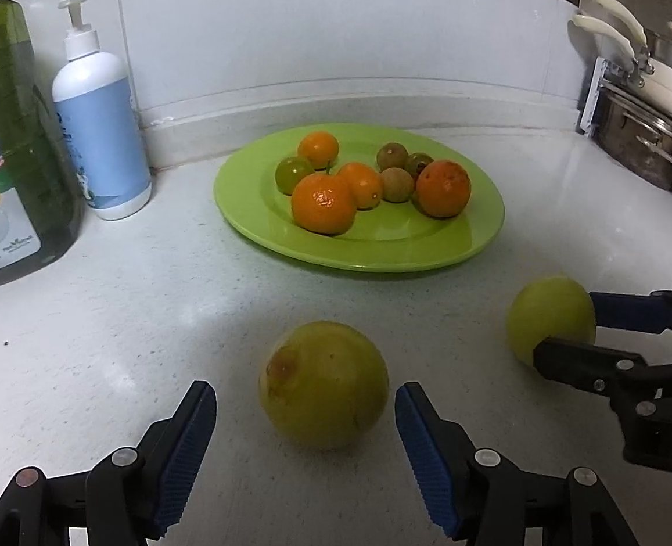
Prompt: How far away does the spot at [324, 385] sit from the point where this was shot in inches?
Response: 4.3

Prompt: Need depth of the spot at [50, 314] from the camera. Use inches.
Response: 6.8

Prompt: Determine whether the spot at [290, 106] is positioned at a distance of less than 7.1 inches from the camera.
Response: No.

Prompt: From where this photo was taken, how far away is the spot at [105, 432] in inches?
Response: 5.0

